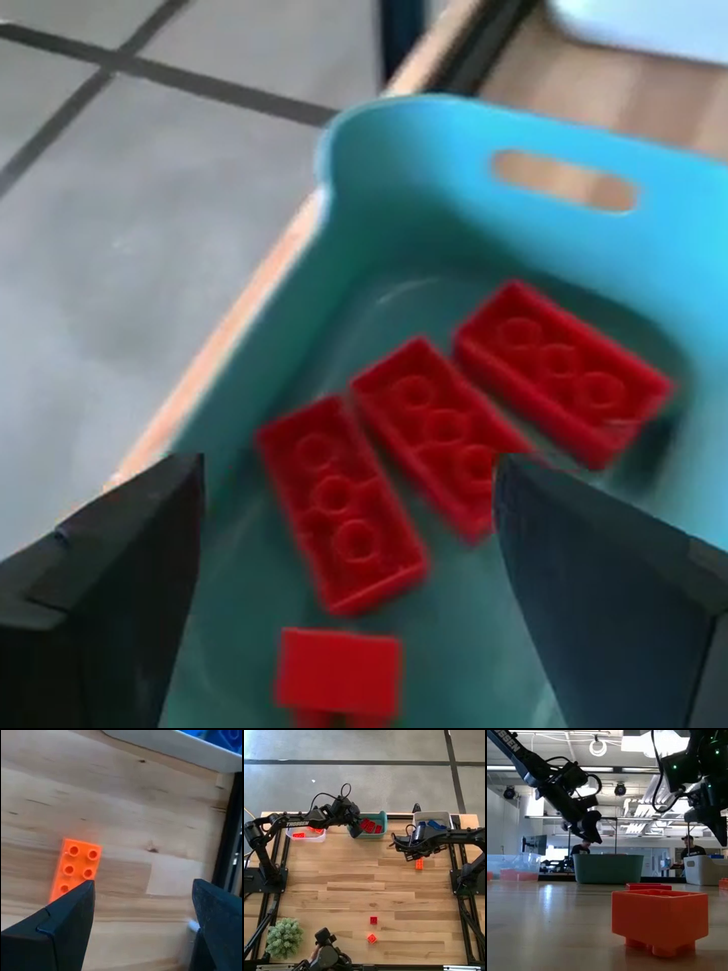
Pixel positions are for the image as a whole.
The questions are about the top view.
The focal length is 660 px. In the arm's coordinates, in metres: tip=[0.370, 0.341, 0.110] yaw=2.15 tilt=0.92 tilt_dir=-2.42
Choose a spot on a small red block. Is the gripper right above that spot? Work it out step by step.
Small red block: at (339, 670)
Where the gripper would land: (404, 616)
Error right in the image ~ -0.016 m
Error up in the image ~ -0.018 m
Image right, in the arm's axes = (cos(yaw), sin(yaw)) = (cos(2.15), sin(2.15)) = (-0.547, 0.837)
Image up, in the arm's axes = (-sin(yaw), cos(yaw)) = (-0.837, -0.547)
Move = error right * image right + error up * image up = -0.016 * (-0.547, 0.837) + (-0.018) * (-0.837, -0.547) = (0.024, -0.004) m
Target = tip + move = (0.370, 0.341) + (0.024, -0.004) = (0.394, 0.337) m
Distance to move = sqrt(0.024**2 + (-0.004)**2) = 0.024 m
Lined up (within 0.02 m)? 0.024 >= 0.02, so no
